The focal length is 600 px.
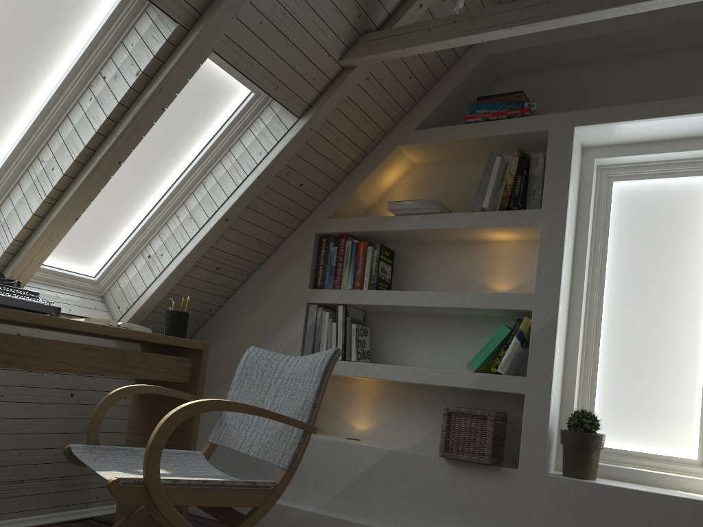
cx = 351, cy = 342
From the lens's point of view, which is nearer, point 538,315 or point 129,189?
point 538,315

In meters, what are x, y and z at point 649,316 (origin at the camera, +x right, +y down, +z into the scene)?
(1.20, -0.10, 2.44)

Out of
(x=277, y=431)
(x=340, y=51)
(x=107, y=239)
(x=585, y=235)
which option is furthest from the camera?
(x=107, y=239)

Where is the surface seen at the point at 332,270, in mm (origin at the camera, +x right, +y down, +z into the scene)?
(-87, -333, 2791)

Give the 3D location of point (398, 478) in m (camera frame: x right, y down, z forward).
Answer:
(0.19, 0.56, 2.49)

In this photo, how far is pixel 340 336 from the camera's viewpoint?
272 cm

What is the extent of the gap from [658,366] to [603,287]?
379 mm

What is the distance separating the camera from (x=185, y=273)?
2.64 meters

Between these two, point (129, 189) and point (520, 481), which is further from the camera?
point (129, 189)

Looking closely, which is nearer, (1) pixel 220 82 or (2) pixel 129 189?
(1) pixel 220 82

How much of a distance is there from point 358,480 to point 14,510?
1.37m

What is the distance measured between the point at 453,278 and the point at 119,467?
1666 millimetres

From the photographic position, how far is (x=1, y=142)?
6.71 ft

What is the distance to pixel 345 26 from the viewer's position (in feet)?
6.96

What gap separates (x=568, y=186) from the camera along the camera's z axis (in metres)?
2.30

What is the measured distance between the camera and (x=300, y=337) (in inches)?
110

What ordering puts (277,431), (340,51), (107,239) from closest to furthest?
(277,431), (340,51), (107,239)

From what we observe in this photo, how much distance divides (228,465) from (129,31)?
1.88 metres

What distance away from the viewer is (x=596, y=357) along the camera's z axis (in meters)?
2.46

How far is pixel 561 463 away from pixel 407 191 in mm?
1401

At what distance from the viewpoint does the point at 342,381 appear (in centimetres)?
290

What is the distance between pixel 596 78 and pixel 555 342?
3.75 feet

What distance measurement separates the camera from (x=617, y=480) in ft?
7.47
